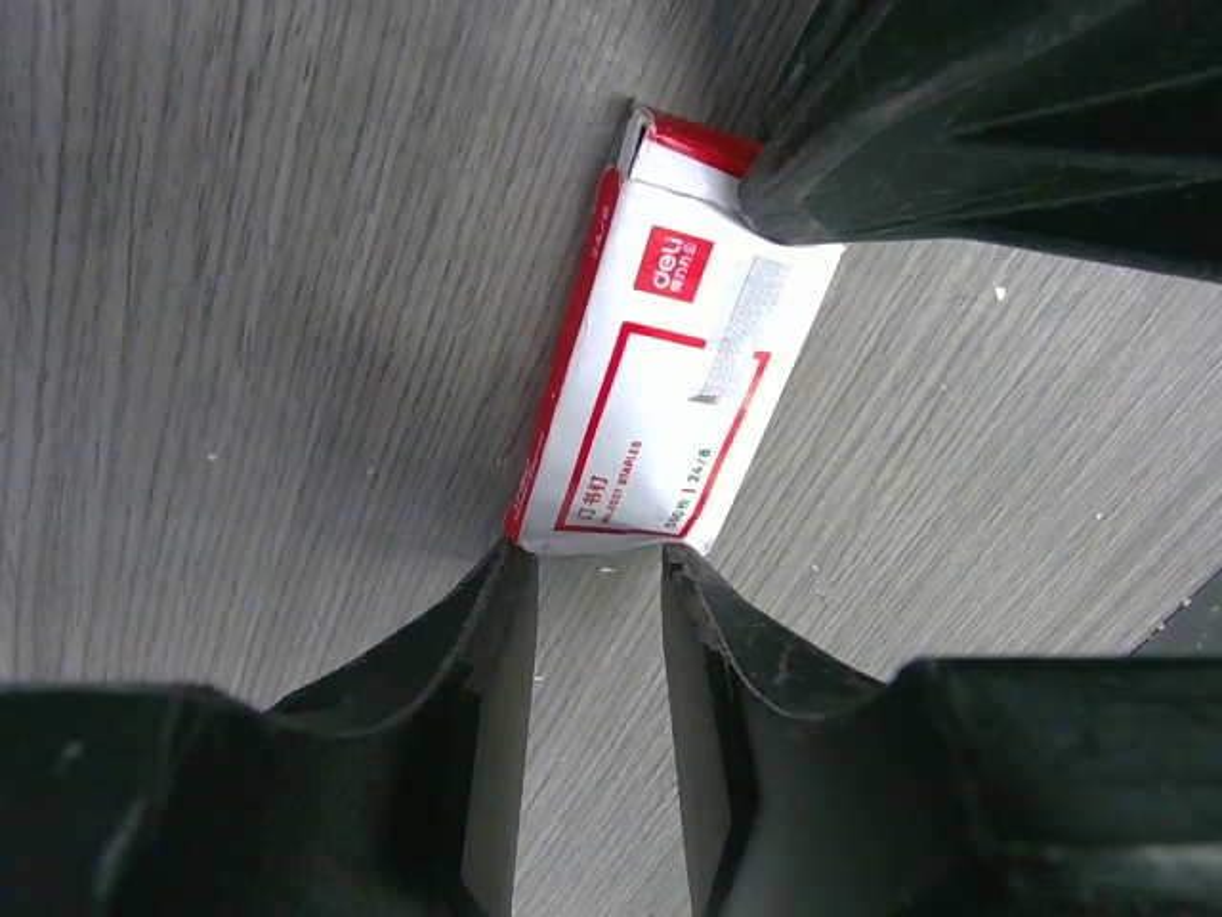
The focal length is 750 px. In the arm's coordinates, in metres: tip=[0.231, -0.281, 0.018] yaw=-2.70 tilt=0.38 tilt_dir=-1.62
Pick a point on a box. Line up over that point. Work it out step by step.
Box: pixel (650, 383)
Going straight down, the gripper lands at: (595, 554)
Gap right in the image ≈ 0.008 m
Gap up in the image ≈ 0.040 m
Image right, in the arm's axes = (cos(yaw), sin(yaw)) = (cos(-2.70), sin(-2.70)) = (-0.904, -0.427)
Image up, in the arm's axes = (-sin(yaw), cos(yaw)) = (0.427, -0.904)
Move = gap right × image right + gap up × image up = 0.008 × (-0.904, -0.427) + 0.040 × (0.427, -0.904) = (0.010, -0.040) m
Goal = tip + move = (0.231, -0.281) + (0.010, -0.040) = (0.241, -0.321) m
Length of the move = √(0.010² + (-0.040)²) = 0.041 m
Lined up to begin with (within 0.02 m)? 0.041 ≥ 0.02, so no
